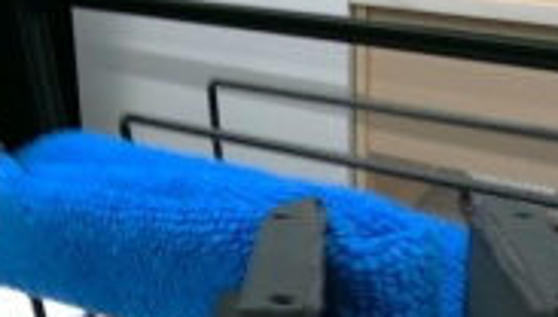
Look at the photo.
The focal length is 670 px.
Tell me the distance from the viewpoint to the surface at (529, 56).
=> Looks like 98.6 cm.
What's the distance between the surface at (529, 56) and the surface at (80, 117)?
=> Roughly 148.5 cm in a straight line.
Say the depth of the surface at (236, 236).
=> The camera is 15.0 cm from the surface at (236, 236).
Estimate the camera's range to the surface at (117, 284).
=> About 16.7 cm.
Estimate the distance from the camera to the surface at (227, 41).
=> Its depth is about 170.0 cm.
How much distance separates the camera from the surface at (461, 303)?
=> Roughly 11.4 cm from the viewpoint.
How far back from the lens is the surface at (80, 117)?
=> Looks like 210.2 cm.
what depth is the surface at (187, 193) at
=> It's about 16.6 cm away.
